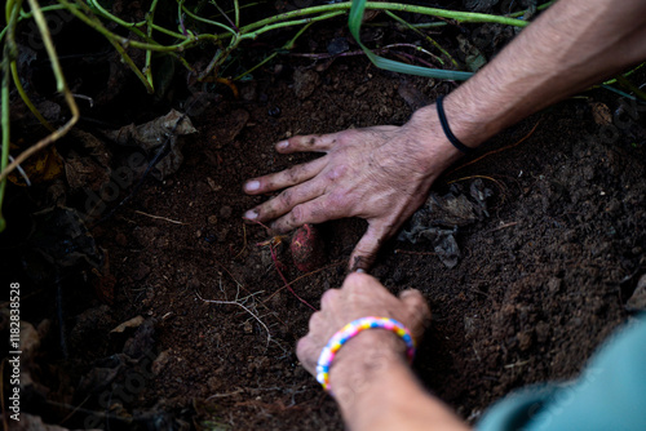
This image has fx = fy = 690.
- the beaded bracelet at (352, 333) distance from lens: 53 cm
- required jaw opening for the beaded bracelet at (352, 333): 7 cm
